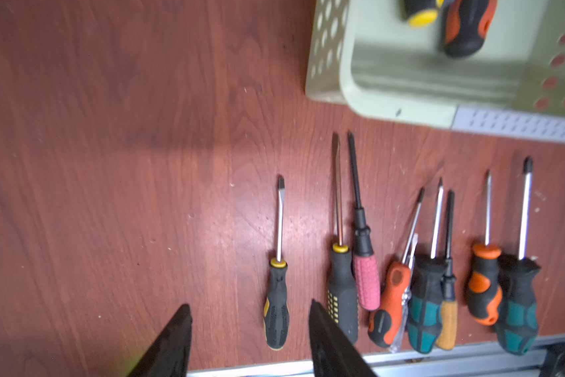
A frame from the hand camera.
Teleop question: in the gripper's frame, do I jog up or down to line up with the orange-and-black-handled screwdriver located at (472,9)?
In the gripper frame, pointing straight at the orange-and-black-handled screwdriver located at (472,9) requires the gripper to move up.
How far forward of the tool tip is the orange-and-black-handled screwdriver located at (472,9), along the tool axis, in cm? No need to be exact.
The orange-and-black-handled screwdriver located at (472,9): 13 cm.
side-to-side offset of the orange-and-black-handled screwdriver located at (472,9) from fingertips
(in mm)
158 mm to the right to line up with the orange-and-black-handled screwdriver located at (472,9).
